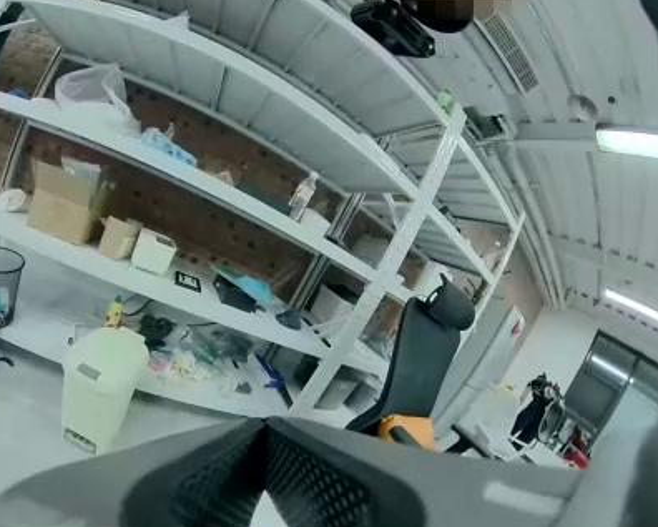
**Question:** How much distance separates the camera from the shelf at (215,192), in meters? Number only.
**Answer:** 0.733

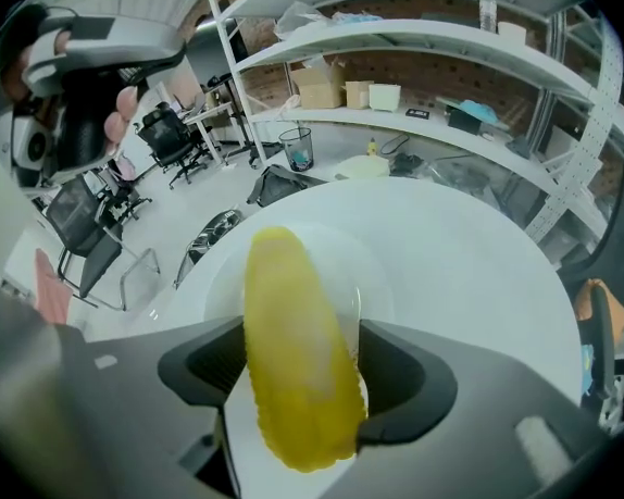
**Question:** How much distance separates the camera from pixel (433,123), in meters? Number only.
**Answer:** 0.496

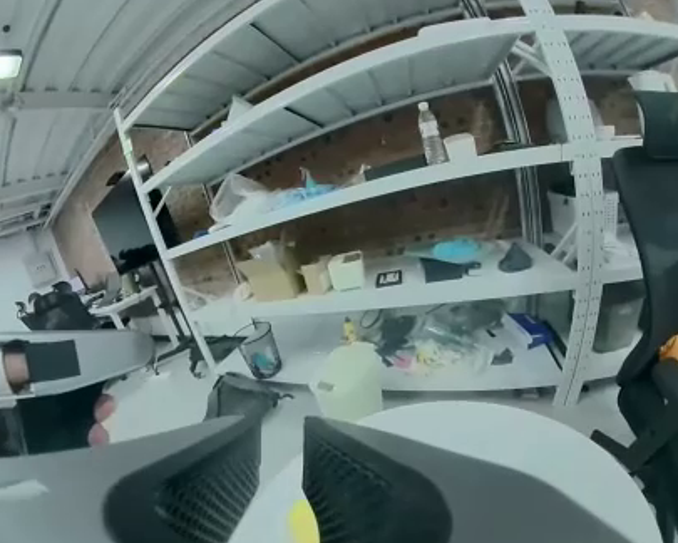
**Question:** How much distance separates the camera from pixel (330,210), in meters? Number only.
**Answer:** 1.534

